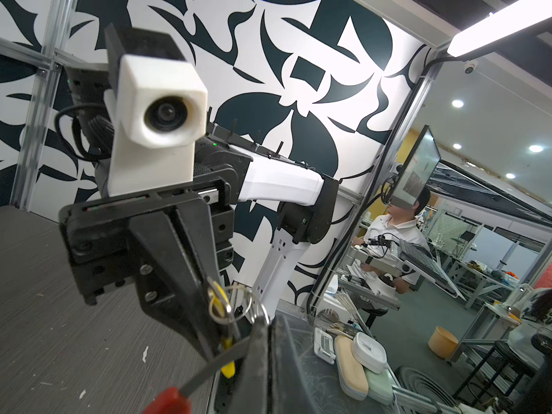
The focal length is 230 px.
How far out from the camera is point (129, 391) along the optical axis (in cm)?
41.6

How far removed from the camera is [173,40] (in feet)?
0.330

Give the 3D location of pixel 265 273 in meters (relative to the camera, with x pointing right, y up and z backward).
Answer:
(-0.021, -0.122, -0.466)

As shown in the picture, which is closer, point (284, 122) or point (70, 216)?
point (70, 216)

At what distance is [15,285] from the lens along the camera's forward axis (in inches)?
18.84

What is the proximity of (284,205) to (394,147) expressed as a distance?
0.494 m

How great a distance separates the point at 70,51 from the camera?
63.8cm

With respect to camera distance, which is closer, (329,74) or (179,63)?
(179,63)

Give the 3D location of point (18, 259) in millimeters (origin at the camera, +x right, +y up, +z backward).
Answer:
(-609, -116, -532)

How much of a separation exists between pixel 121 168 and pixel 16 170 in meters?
0.902

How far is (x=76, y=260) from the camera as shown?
4.47 inches

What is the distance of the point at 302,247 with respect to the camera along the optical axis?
431mm

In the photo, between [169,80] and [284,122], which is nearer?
[169,80]

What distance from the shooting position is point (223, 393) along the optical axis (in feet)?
1.599

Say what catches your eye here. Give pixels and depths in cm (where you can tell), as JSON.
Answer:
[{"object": "small silver ring", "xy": [254, 305]}, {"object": "yellow key", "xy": [227, 367], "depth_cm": 10.4}, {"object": "red sleeve", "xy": [168, 397]}]

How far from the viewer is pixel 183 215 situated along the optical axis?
13.0cm

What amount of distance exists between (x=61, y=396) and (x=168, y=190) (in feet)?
1.493

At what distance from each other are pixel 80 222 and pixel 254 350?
0.338ft
